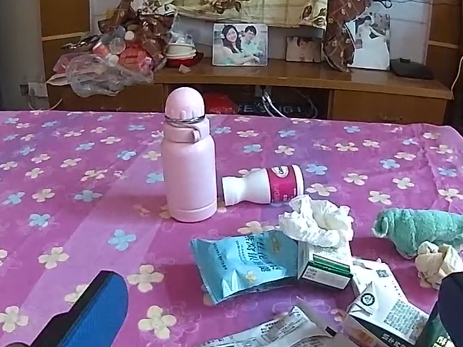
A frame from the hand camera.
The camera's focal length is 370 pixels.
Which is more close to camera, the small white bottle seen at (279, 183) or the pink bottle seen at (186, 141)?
pink bottle
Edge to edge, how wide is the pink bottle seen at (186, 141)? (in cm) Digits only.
6.5
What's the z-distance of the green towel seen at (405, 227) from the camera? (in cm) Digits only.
39.5
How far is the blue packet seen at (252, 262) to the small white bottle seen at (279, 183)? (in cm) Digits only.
15.9
